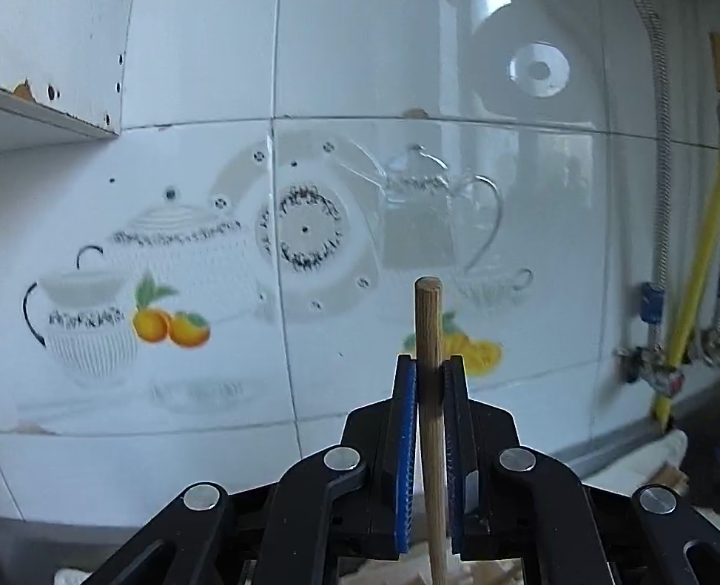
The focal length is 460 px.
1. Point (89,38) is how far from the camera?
It's roughly 21.2 centimetres from the lens.
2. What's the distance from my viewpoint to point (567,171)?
Around 39.7 centimetres.
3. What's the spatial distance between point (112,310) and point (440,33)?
~35.6 centimetres
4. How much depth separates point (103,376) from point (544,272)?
It's 7.4 centimetres deeper.
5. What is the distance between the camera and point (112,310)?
Estimated at 33.1 centimetres.
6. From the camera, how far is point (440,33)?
Around 34.0 centimetres.
